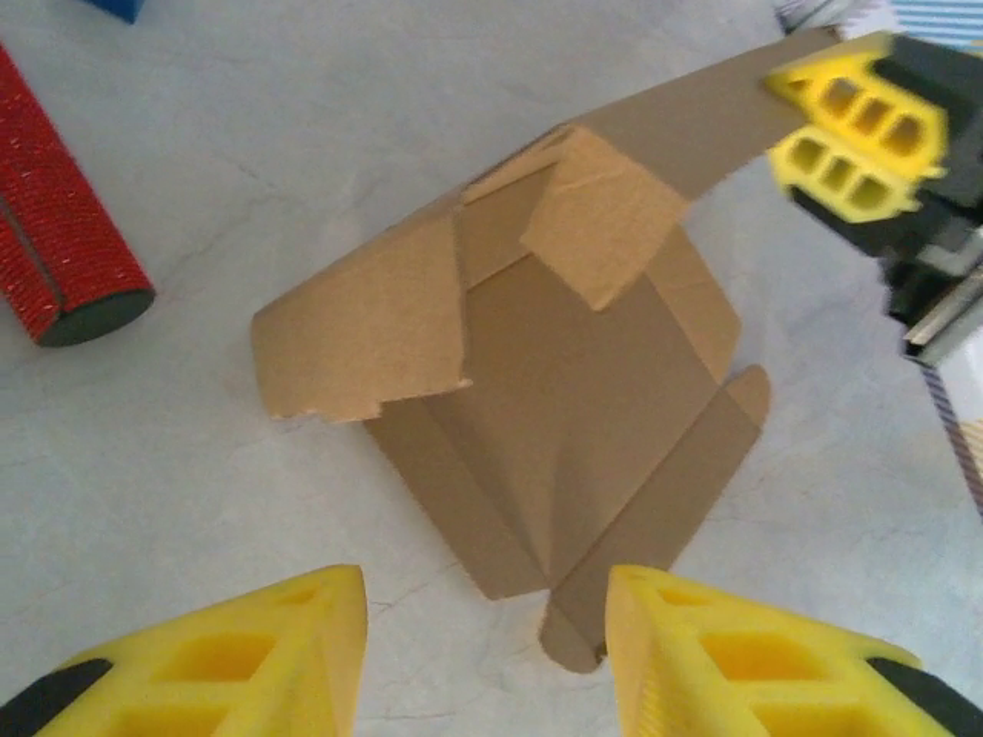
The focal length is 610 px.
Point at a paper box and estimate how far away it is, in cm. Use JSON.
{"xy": [527, 341], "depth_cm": 31.9}
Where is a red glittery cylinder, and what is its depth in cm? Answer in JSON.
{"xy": [72, 280], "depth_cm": 18.1}
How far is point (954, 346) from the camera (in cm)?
19.5
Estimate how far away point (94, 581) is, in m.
0.192
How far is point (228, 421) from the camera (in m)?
0.228
